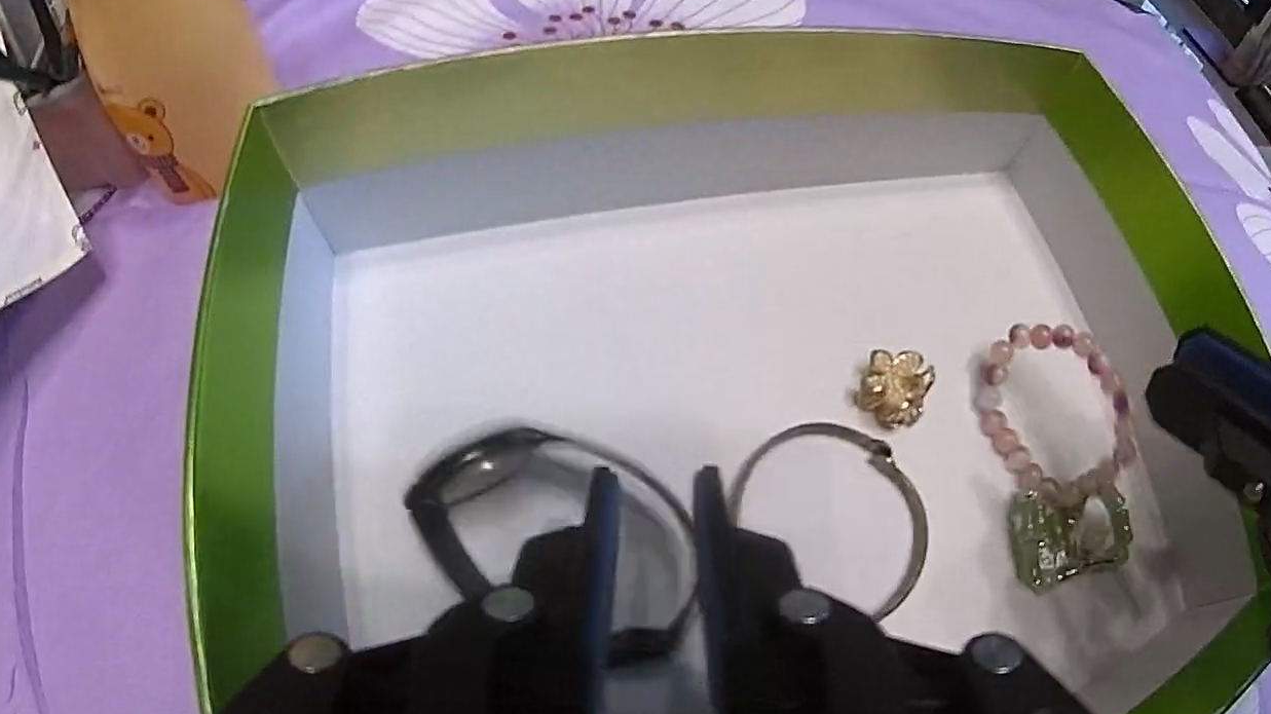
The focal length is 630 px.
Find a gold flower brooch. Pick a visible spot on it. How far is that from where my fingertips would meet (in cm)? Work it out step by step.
Where the fingertips would meet: pixel (649, 488), depth ≈ 13.1 cm
Gold flower brooch: pixel (894, 381), depth ≈ 17.6 cm
Forward = object depth − fingertip depth = 17.6 − 13.1 = 4.5 cm
Right of the fingertips ≈ 7.2 cm
Down from the fingertips ≈ -1.8 cm
Total distance = √(forward² + right² + down²) = √(4.5² + 7.2² + (-1.8)²) = 8.7 cm
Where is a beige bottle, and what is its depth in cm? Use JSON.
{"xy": [149, 11], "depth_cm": 13.8}
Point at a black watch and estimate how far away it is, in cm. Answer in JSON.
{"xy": [488, 484], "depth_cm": 16.1}
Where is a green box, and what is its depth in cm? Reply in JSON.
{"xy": [241, 330], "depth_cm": 12.0}
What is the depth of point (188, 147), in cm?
18.3
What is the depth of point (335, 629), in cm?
13.4
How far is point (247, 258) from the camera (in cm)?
12.6
